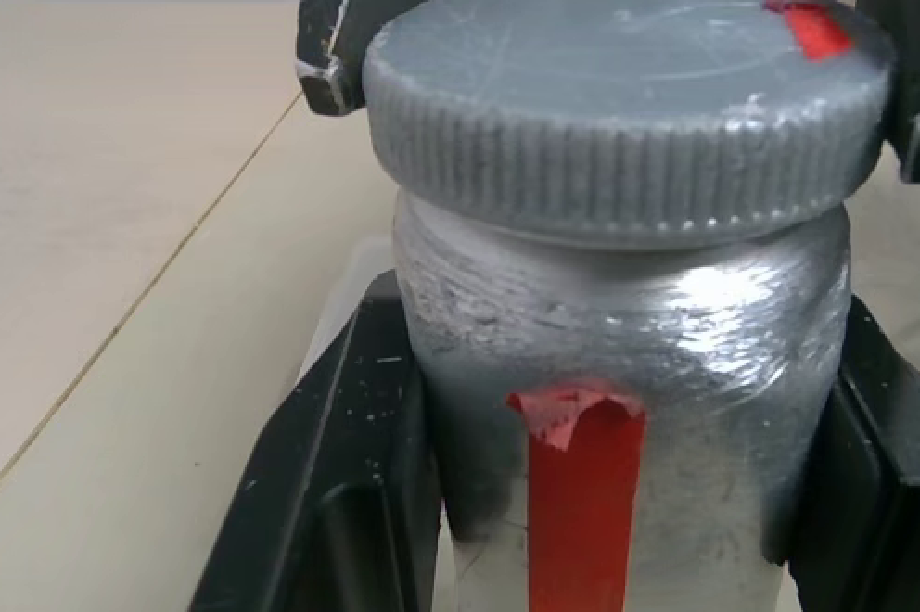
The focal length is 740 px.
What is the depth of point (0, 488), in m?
0.21
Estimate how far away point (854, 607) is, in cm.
6.7
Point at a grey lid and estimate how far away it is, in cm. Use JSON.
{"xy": [618, 108], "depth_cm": 5.2}
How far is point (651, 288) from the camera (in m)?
0.06
